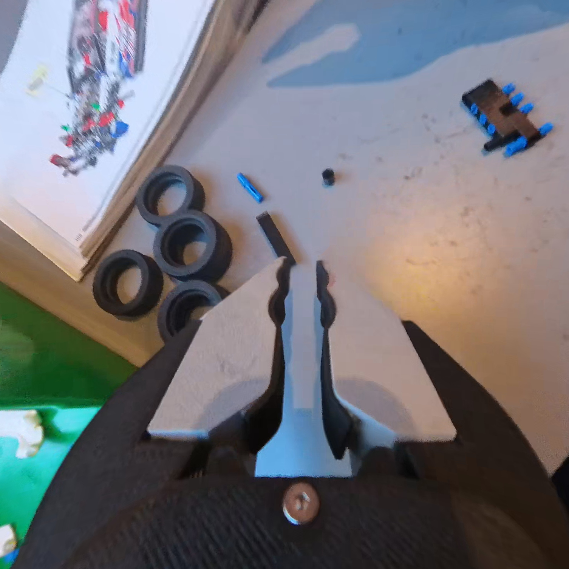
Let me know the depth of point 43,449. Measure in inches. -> 8.1
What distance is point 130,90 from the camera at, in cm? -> 22.3
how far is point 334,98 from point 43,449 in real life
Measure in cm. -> 29.5
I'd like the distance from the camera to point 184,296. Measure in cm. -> 18.0
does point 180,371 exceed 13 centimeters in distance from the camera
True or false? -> false
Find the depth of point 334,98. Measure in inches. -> 7.9
